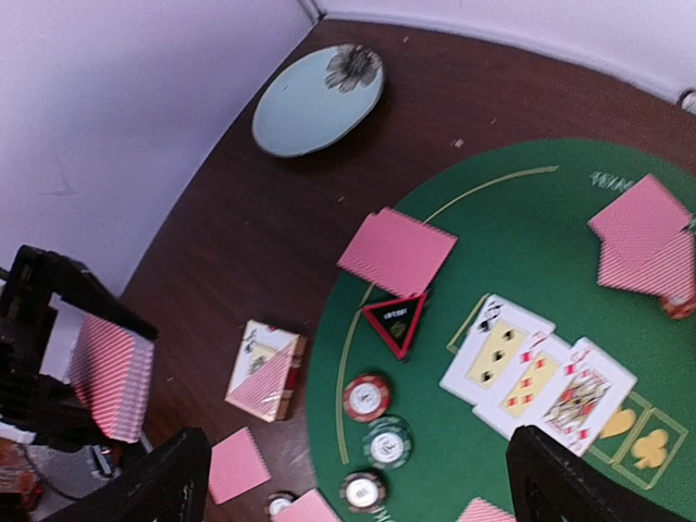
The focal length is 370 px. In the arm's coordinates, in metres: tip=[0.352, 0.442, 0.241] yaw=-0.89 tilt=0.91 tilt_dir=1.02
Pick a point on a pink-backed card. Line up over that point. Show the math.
Pink-backed card: pixel (237, 467)
Going straight down, the gripper lands at: (463, 423)
Offset right in the picture ≈ -0.240 m
Offset up in the picture ≈ -0.051 m
Picture right, in the arm's axes = (cos(yaw), sin(yaw)) = (cos(-0.89), sin(-0.89)) = (0.629, -0.777)
Picture up, in the arm's axes = (-sin(yaw), cos(yaw)) = (0.777, 0.629)
Move = offset right · picture right + offset up · picture up = -0.240 · (0.629, -0.777) + (-0.051) · (0.777, 0.629) = (-0.191, 0.154) m
Goal = tip + move = (0.352, 0.442) + (-0.191, 0.154) = (0.161, 0.596) m
Distance to move = √((-0.191)² + 0.154²) = 0.245 m
Already lined up (within 0.02 m)? 0.245 ≥ 0.02, so no
